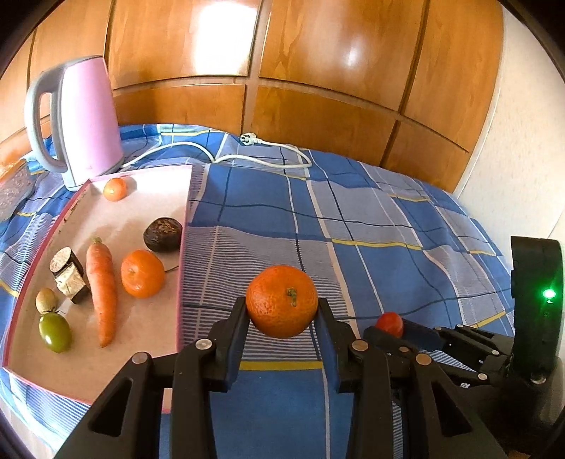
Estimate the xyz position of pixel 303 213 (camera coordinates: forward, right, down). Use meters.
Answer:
(0.297, 0.031, -0.045)

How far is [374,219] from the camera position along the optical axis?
32.1 cm

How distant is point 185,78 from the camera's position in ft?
1.114

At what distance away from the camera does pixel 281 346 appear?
0.509ft

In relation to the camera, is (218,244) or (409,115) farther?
(409,115)

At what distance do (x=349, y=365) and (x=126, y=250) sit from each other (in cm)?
22.6

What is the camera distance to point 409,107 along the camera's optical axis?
0.413m

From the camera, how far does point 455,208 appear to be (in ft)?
1.534

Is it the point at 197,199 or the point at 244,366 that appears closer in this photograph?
the point at 244,366

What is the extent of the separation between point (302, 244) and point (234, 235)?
0.079 meters

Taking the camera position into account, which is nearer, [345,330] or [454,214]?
[345,330]

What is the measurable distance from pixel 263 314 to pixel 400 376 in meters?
0.066

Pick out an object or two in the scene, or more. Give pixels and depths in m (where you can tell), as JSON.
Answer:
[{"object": "small beige fruit", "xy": [47, 299]}, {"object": "pink tray", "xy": [183, 244], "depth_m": 0.174}, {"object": "green tomato", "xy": [55, 332]}, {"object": "dark avocado", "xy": [162, 235], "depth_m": 0.183}, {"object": "orange mandarin", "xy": [281, 305], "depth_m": 0.097}, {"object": "pink kettle", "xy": [81, 120]}]

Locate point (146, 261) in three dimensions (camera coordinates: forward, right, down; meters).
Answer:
(0.148, -0.106, 0.012)

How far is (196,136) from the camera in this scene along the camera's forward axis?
16.51 inches

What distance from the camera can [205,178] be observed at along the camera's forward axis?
1.000 feet

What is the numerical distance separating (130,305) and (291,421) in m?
0.156

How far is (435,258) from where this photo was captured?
27.3 cm
